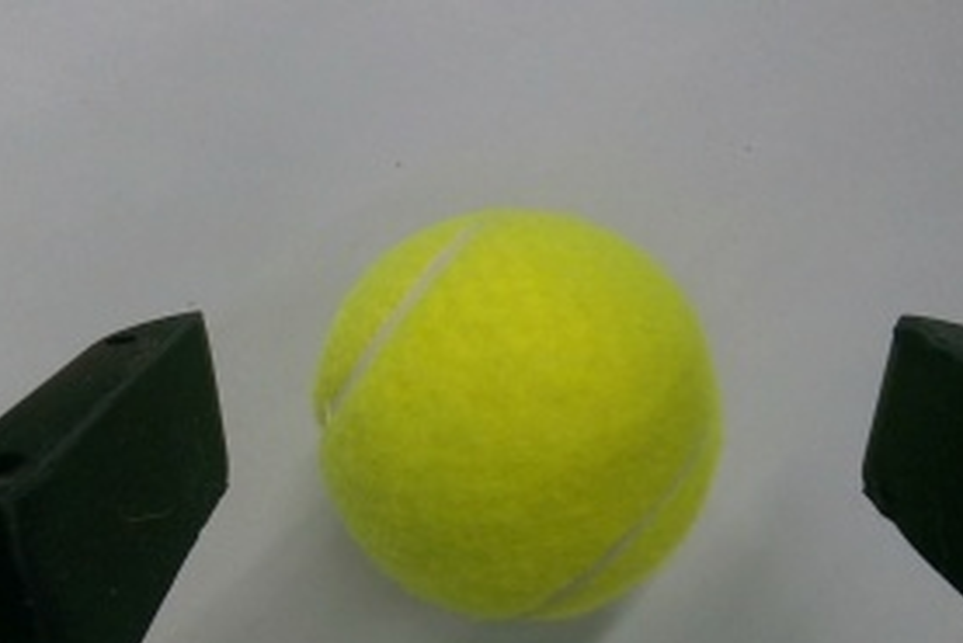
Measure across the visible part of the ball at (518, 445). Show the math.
Actual span ≈ 5.9 cm
Opposite edges: (518, 210), (518, 616)
Span in pixels = 616 - 210 = 406 px
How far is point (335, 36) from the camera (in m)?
0.181
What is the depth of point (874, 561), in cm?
16.3
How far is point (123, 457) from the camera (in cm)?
7.6
